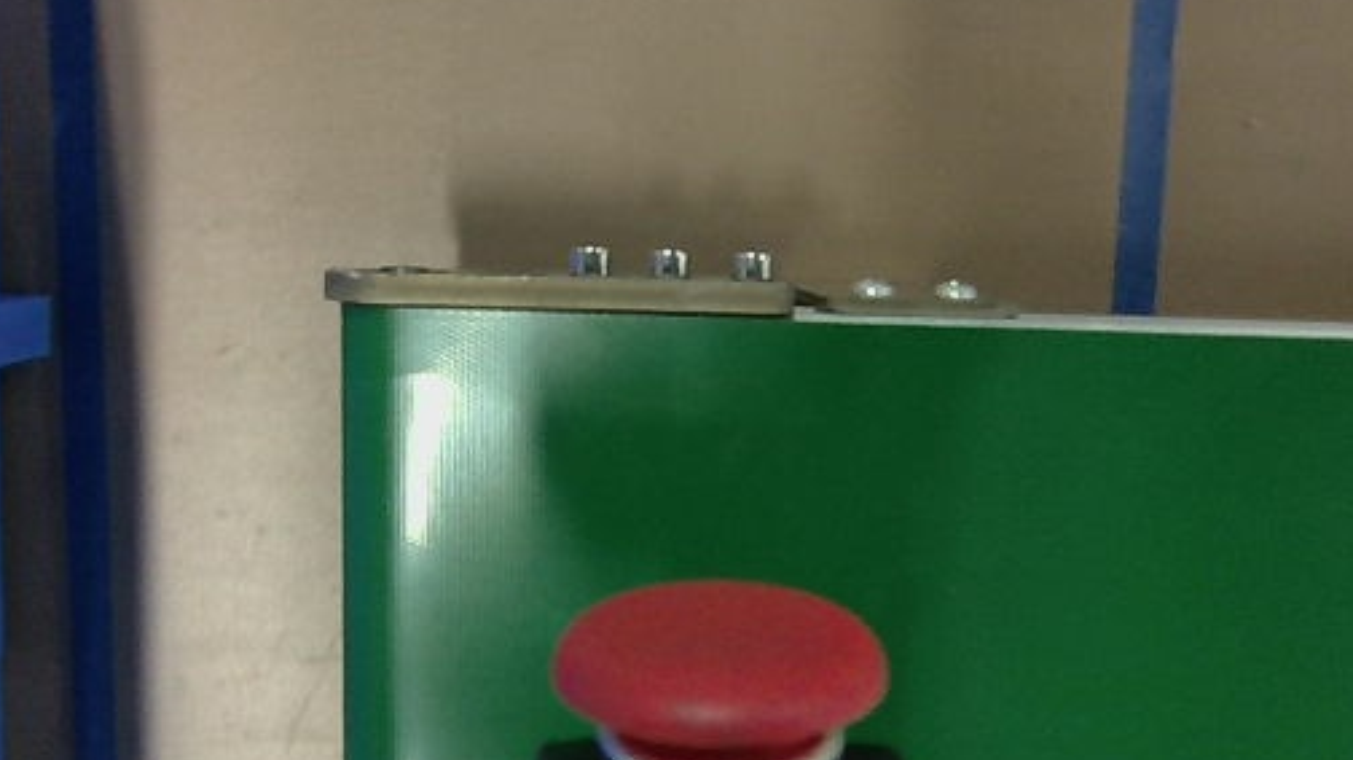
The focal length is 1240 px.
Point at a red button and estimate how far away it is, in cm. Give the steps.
Pixel: (715, 675)
Opposite edges: (554, 676), (887, 676)
Size in pixels = 887 − 554 = 333 px
Actual size ≈ 4.1 cm
Depth = focal length × actual size ÷ size in pixels = 1240 × 4.1 ÷ 333 = 15.3 cm
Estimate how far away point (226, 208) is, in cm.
28.2
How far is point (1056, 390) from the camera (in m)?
0.218
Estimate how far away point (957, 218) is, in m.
0.281
